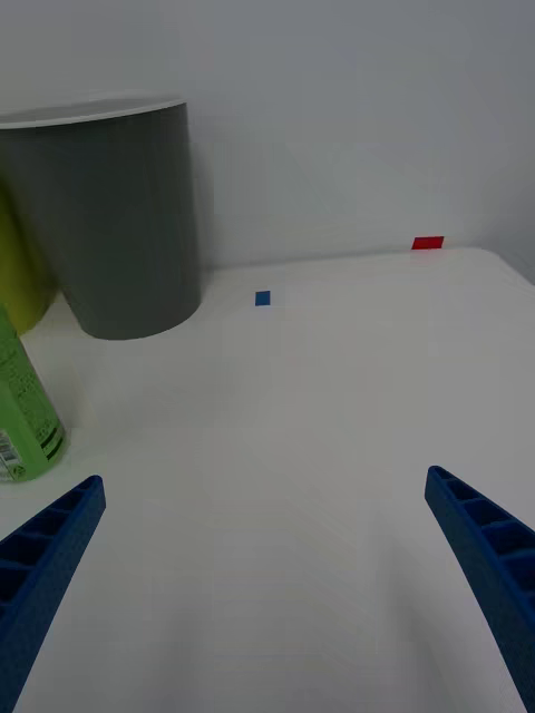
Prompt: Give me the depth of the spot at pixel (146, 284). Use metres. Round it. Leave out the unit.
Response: 0.47

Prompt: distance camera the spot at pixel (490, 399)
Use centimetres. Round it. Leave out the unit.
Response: 38

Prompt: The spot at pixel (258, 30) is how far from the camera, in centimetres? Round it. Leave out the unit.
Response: 48

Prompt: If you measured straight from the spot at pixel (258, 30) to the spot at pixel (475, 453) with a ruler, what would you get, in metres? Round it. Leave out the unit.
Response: 0.49

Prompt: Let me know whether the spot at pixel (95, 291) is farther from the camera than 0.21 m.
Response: yes

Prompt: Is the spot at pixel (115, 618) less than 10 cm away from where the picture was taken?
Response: no

